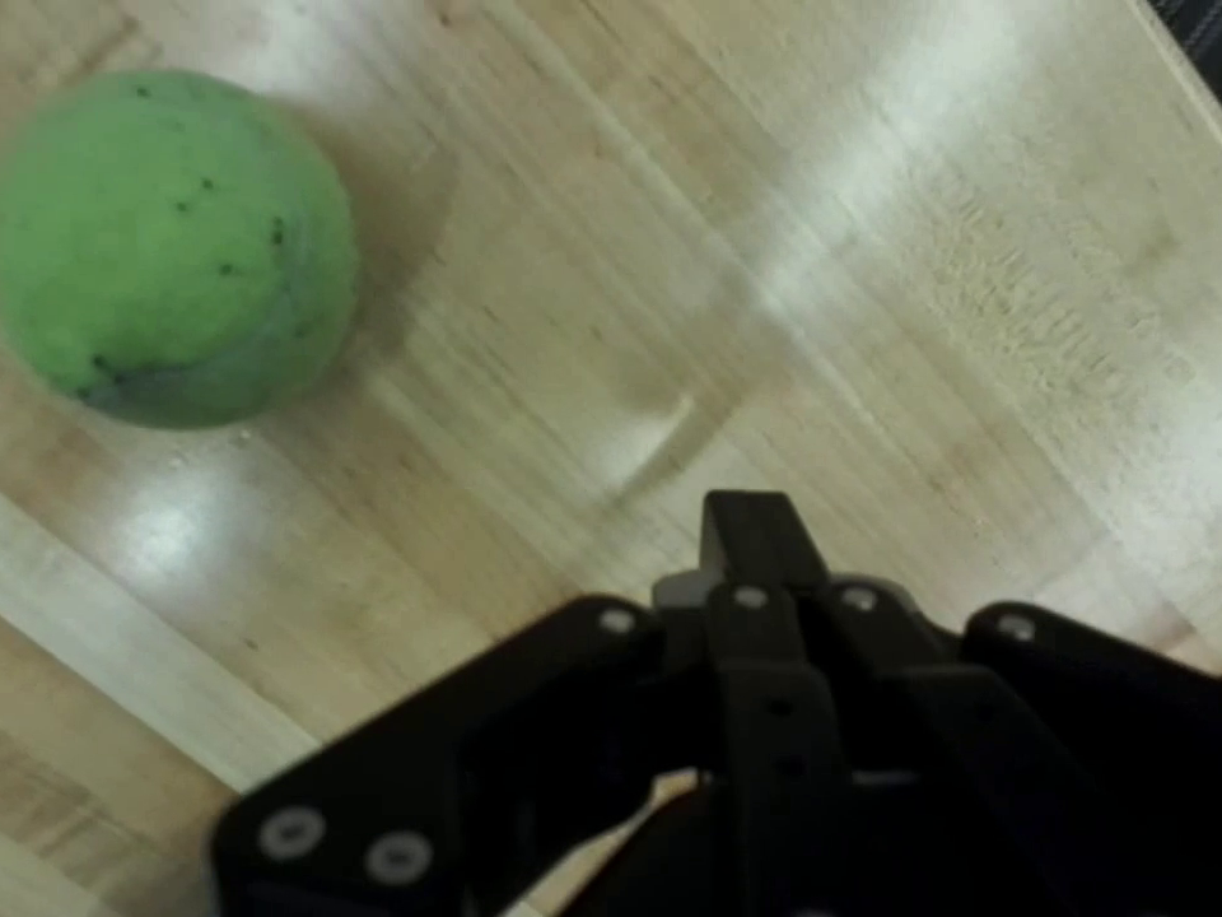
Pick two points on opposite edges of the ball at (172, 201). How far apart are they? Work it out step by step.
Physical size ≈ 6.2 cm
Opposite edges: (152, 425), (185, 70)
Apparent size = sqrt((185 - 152)^2 + (425 - 70)^2) = 357 px
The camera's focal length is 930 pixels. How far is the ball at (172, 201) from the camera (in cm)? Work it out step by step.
Distance = focal length * physical size / apparent size = 930 * 6.2 / 357 = 16.2 cm
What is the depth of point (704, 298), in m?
0.217
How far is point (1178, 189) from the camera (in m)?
0.214
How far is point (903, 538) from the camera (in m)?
0.237
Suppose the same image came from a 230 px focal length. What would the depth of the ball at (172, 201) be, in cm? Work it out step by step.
Distance = focal length * physical size / apparent size = 230 * 6.2 / 357 = 4.0 cm
